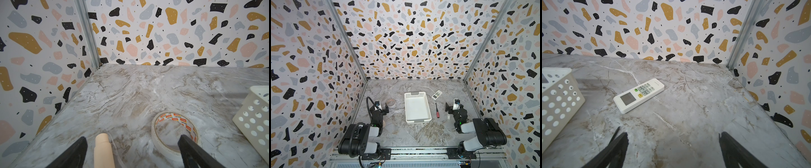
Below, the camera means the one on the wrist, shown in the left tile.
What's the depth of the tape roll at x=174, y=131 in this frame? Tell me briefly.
Close to 8.4 inches.
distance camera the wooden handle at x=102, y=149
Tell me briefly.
6.6 inches.
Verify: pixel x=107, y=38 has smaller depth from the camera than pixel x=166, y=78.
nope
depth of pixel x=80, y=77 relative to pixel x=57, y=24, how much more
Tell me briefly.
Close to 4.6 inches.
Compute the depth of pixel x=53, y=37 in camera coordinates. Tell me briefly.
Around 12.0 inches.
